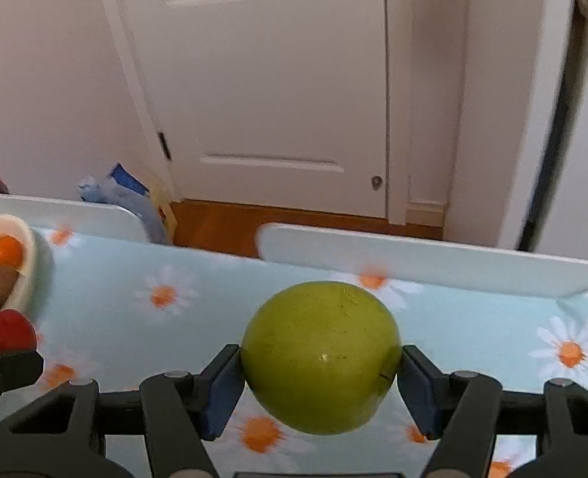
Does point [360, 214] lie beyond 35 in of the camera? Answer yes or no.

yes

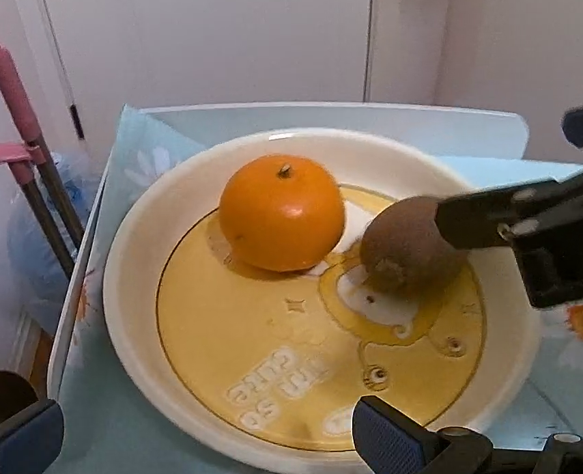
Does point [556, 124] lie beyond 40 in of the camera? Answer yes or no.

no

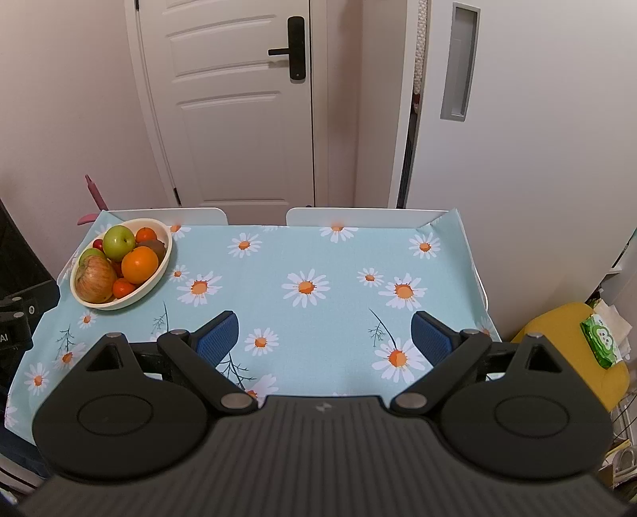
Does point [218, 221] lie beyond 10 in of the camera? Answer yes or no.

yes

